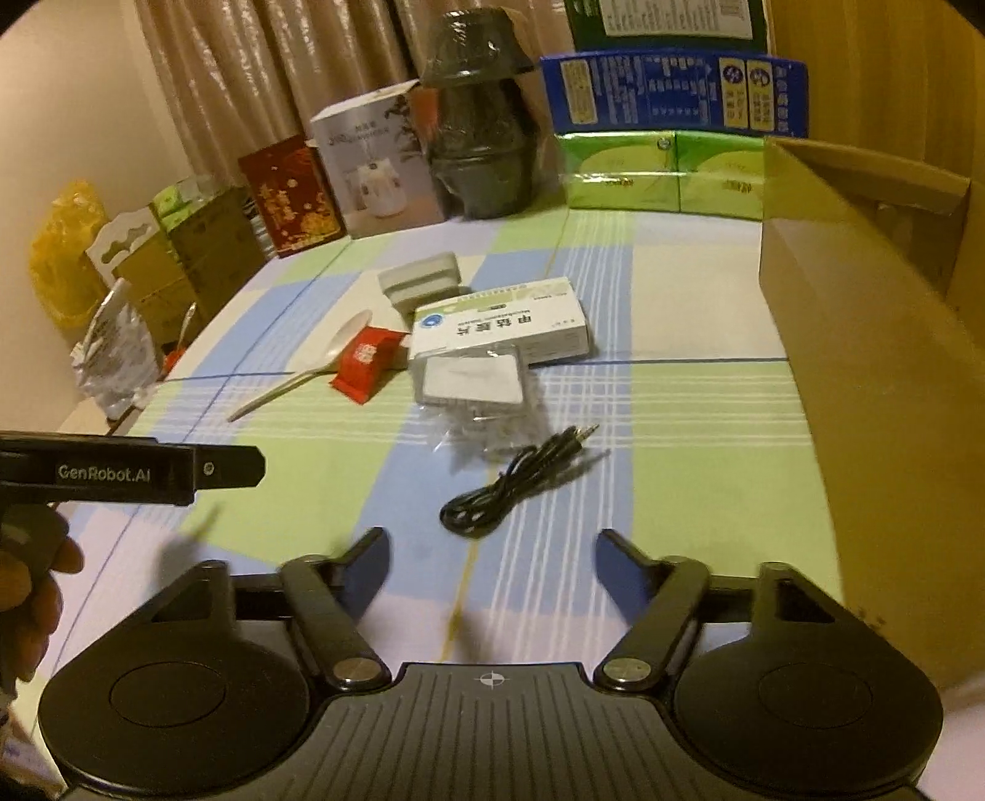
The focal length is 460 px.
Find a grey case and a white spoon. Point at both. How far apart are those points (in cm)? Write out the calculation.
Grey case: pixel (422, 281), depth ~ 33.8 cm
White spoon: pixel (303, 376), depth ~ 36.8 cm
Difference in the image plane ~ 12.7 cm
Depth difference = 36.8 - 33.8 = 3.0 cm
Total distance = sqrt(difference in the image plane**2 + depth difference**2) = sqrt(12.7**2 + 3.0**2) = 13.0 cm
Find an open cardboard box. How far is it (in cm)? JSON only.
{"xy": [875, 345], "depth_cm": 13.1}
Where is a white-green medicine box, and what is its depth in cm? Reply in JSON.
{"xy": [499, 327], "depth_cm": 30.5}
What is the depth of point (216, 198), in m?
1.040
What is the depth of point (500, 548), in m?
0.218
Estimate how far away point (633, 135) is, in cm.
39.4
